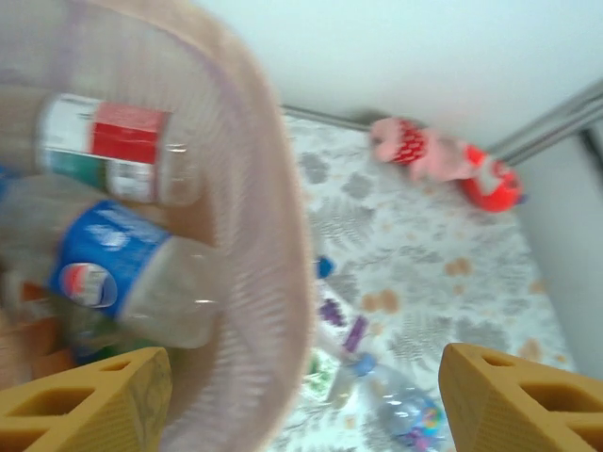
From the camera's point of view, which is nearer: the point at column 530, row 358 or the point at column 291, row 58?
the point at column 291, row 58
Tell me which of the point at column 328, row 84 and the point at column 574, row 310 is more distant from the lens.
the point at column 574, row 310
How far off is the point at column 596, row 244 from whoever took this picture?
84.2 centimetres
Depth of the point at column 301, row 95 from the viewer?
67.0 centimetres
Give me the range from the camera to the point at column 115, row 420.
6.9 centimetres
How long would a straight line from the point at column 530, row 358 to the point at column 328, row 84 be?
64.4 centimetres
